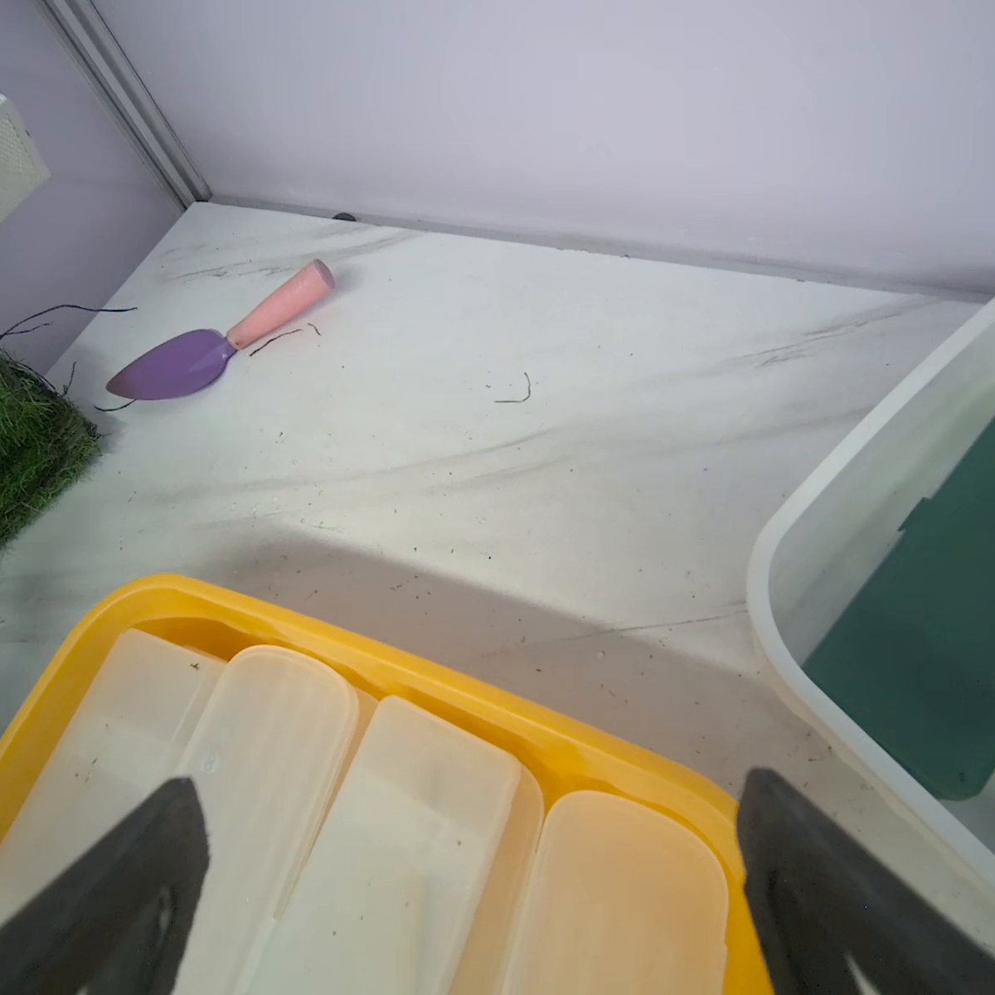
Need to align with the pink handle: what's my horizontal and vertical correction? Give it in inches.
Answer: left: 5.0 inches / up: 0.8 inches
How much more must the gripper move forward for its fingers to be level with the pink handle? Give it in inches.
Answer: approximately 16.2 inches
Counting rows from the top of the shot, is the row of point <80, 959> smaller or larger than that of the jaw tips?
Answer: larger
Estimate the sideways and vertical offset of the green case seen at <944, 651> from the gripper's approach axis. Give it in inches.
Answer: right: 8.0 inches / down: 3.0 inches
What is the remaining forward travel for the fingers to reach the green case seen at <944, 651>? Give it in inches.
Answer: approximately 4.8 inches
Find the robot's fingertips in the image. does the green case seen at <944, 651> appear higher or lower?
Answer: higher
